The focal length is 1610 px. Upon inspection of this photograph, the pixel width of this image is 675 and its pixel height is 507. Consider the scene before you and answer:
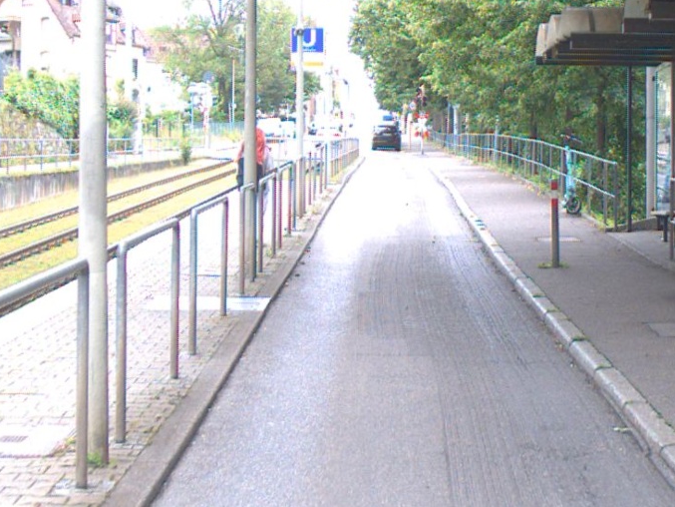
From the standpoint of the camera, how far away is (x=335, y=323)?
12.8 m

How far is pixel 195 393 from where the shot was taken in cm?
930

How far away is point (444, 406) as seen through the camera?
9.00 m

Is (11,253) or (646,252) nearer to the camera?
(646,252)

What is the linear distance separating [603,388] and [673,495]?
113 inches

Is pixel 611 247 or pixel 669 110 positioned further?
pixel 669 110

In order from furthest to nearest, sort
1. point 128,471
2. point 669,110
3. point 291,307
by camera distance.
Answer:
point 669,110, point 291,307, point 128,471

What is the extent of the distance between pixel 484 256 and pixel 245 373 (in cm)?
974

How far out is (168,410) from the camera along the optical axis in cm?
876

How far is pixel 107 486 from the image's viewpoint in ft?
22.3

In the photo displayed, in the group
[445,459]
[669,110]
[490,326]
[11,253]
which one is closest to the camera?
[445,459]

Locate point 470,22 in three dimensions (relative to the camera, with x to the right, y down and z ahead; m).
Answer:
(3.11, -5.17, 37.53)

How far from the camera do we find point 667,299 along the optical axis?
13.9 metres

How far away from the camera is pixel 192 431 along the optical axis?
26.8 ft

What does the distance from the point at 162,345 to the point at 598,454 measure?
417cm

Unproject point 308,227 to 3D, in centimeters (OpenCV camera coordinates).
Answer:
(-40, -36, 2298)

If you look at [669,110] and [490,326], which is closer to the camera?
[490,326]

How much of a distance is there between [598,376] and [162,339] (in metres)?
3.12

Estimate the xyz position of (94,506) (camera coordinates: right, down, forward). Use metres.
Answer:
(-0.95, 0.94, 6.47)

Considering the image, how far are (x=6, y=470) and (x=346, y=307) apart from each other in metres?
6.96

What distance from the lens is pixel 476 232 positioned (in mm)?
23662

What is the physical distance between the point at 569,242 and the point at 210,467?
1388cm

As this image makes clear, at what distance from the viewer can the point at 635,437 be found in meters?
8.40
